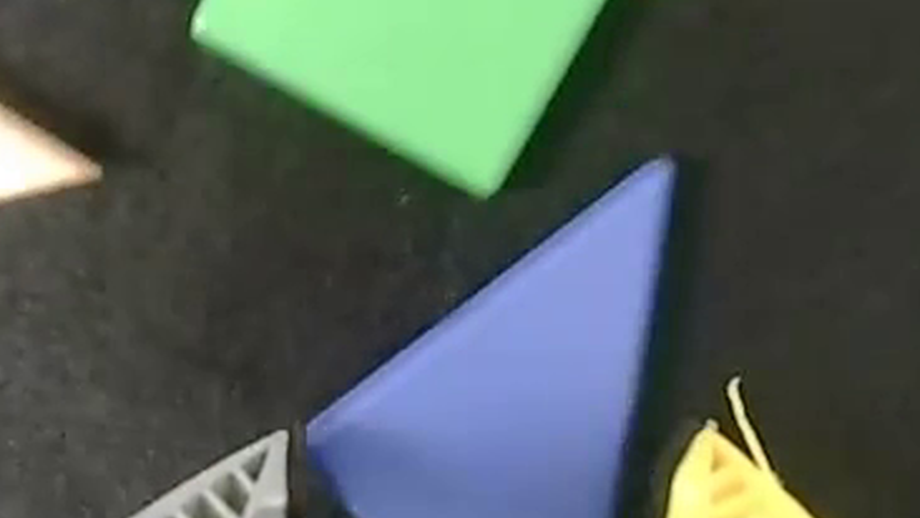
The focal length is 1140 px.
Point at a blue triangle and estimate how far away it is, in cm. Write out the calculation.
Location: (473, 453)
Edges: (321, 414), (619, 465)
Size in pixels = √((619 − 321)² + (465 − 414)²) = 302 px
Physical size ≈ 3.1 cm
Depth = focal length × physical size ÷ size in pixels = 1140 × 3.1 ÷ 302 = 11.7 cm
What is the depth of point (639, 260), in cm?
11.5
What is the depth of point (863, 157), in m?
0.11
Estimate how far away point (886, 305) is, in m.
0.11
